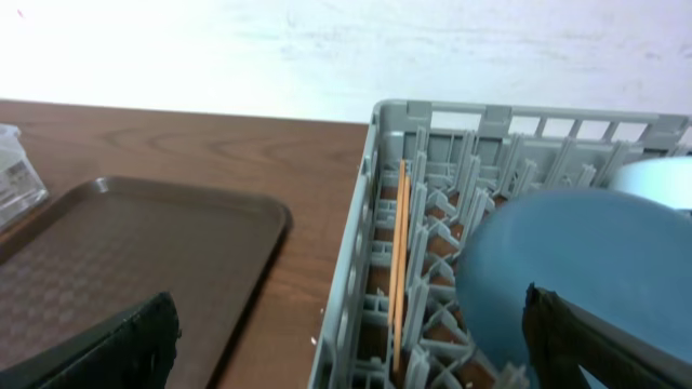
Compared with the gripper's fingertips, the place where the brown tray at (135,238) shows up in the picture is higher.
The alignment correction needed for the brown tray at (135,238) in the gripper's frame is 9.4 inches to the left and 5.6 inches down.
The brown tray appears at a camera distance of 15.7 inches.
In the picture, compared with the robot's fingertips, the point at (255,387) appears lower.
